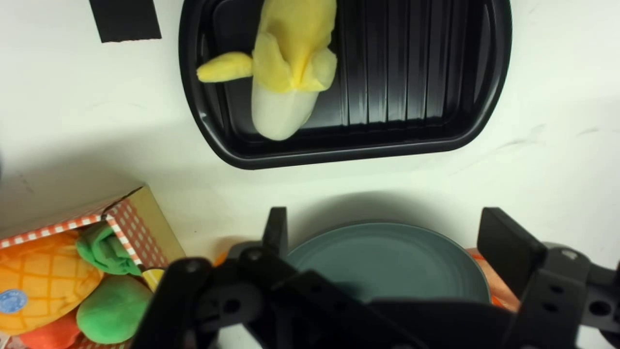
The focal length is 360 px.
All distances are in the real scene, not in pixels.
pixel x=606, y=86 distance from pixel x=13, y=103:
0.526 metres
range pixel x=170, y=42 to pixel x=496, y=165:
0.318 metres
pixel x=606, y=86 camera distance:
0.316 metres
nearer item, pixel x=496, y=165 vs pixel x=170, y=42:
pixel x=170, y=42
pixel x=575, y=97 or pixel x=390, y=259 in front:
pixel x=575, y=97
